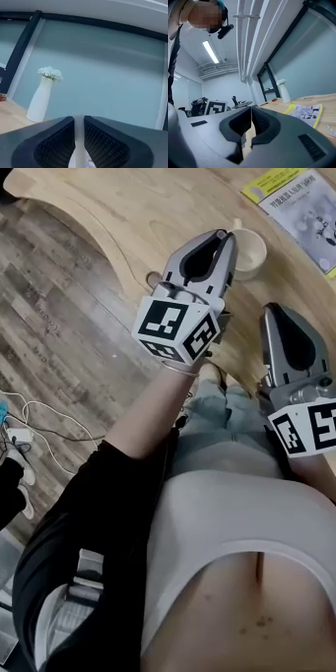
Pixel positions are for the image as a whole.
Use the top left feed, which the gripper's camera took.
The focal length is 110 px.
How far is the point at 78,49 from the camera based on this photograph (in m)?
1.07

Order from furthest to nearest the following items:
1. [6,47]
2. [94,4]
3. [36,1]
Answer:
[6,47]
[36,1]
[94,4]

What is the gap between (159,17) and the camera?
76.1 centimetres

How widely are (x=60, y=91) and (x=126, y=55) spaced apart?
73.0cm

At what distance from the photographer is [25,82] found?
107.5 centimetres

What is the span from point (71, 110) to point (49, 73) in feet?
1.85

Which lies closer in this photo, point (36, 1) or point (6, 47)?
point (36, 1)

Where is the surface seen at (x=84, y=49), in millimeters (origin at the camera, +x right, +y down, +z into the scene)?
(3, -349, 1060)

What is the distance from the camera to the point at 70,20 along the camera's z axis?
3.552 ft

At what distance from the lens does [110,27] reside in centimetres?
104.3

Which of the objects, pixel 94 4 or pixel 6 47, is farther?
pixel 6 47

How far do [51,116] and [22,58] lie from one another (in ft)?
2.31

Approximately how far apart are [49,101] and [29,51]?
614mm

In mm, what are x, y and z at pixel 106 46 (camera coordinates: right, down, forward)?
(230, -364, 1042)

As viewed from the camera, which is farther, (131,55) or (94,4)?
(131,55)

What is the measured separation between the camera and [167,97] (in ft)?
3.00

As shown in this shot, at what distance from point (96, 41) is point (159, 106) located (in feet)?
2.89

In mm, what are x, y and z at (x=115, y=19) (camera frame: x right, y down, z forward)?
(333, -645, 971)

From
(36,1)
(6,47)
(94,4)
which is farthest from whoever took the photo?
(6,47)

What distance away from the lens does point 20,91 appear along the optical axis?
3.499ft

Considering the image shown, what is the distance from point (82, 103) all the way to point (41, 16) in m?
1.14

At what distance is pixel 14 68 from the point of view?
106.3 centimetres

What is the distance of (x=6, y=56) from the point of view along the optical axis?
1.14m
